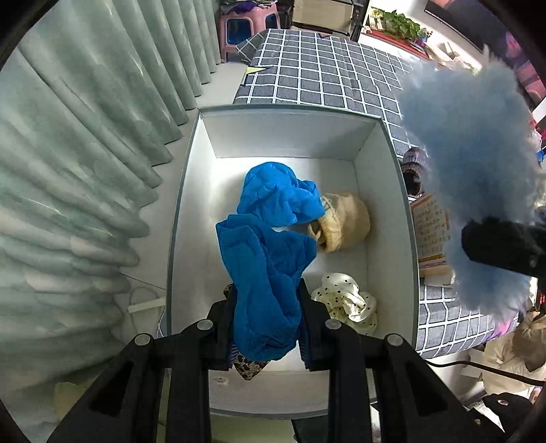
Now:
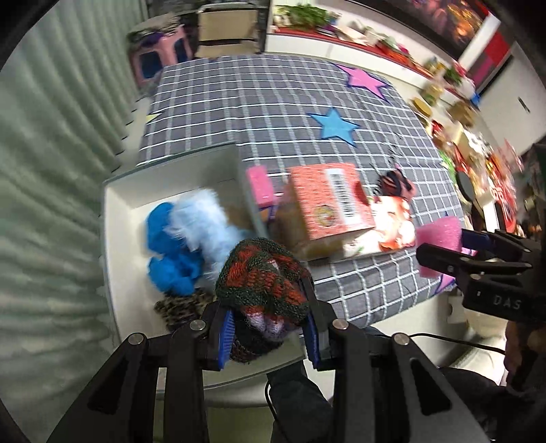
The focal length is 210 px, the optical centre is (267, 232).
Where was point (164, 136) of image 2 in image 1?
[270, 91]
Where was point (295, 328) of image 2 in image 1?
on the gripper
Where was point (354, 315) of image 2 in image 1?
[430, 346]
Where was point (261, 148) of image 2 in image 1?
hidden
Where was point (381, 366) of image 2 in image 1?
on the gripper
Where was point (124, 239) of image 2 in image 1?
[202, 190]
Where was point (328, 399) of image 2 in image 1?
hidden
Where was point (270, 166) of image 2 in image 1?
hidden
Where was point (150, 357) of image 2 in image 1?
on the gripper
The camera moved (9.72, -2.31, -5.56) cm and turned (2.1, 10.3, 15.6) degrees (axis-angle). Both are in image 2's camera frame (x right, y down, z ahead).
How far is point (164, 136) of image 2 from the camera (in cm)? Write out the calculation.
Same point in image 1: (270, 91)
Lens distortion: too large to triangulate
Estimated depth ≈ 37.0 cm
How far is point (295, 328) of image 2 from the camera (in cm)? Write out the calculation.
Same point in image 1: it moves with the camera, so can't triangulate
Estimated depth ≈ 9.2 cm
